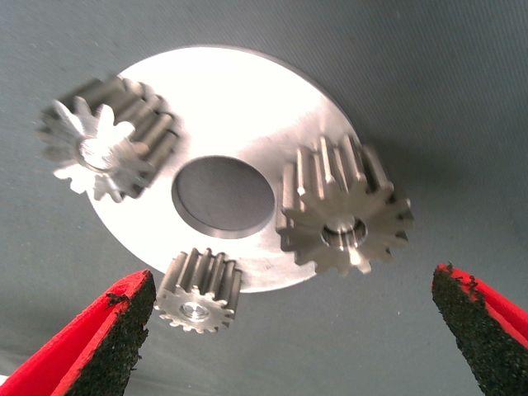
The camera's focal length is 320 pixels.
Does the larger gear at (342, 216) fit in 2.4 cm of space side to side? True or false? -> False.
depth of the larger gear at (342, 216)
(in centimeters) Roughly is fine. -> Estimated at 11 cm.
